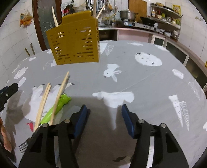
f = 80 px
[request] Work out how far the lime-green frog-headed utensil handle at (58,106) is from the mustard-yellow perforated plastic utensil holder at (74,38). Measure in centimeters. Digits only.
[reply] 17.1
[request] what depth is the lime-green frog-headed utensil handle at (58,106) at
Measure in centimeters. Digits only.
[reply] 12.3
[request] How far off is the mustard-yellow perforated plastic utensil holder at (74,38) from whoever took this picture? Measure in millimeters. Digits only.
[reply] 177
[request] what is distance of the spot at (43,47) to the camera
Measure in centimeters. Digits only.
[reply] 118.6
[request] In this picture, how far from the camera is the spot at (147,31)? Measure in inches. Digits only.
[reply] 32.5
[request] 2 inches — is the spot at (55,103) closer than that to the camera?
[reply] no
